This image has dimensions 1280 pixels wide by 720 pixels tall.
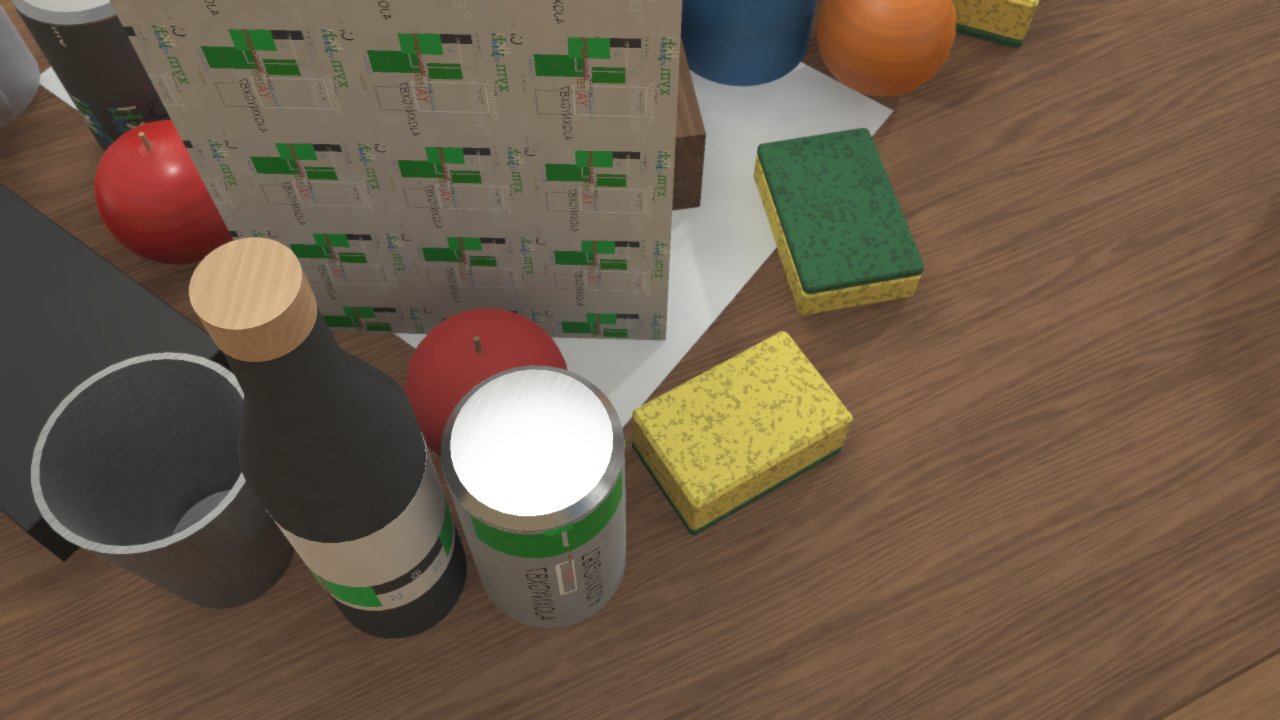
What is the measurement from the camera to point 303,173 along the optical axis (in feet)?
1.495

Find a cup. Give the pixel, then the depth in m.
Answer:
(160, 480), 0.488 m

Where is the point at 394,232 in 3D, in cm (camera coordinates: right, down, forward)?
(-10.7, -5.6, 48.9)

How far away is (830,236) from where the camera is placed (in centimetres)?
56.3

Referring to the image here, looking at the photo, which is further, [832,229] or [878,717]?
[832,229]

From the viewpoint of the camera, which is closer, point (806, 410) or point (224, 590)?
point (224, 590)

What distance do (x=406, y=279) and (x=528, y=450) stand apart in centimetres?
15.7

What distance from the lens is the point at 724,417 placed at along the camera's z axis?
50.2 cm

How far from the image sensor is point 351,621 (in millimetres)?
482

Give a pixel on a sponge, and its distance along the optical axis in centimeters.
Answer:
(739, 431), 49.9 centimeters

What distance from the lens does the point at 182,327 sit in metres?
0.522

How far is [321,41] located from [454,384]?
15.0 cm

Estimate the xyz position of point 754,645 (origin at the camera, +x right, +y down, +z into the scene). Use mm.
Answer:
(50, 124, 486)

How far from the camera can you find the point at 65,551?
1.638ft

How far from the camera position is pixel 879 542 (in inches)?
20.09

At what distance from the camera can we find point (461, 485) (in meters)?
0.391

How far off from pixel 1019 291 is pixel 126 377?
424 mm

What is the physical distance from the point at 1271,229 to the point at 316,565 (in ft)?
1.692
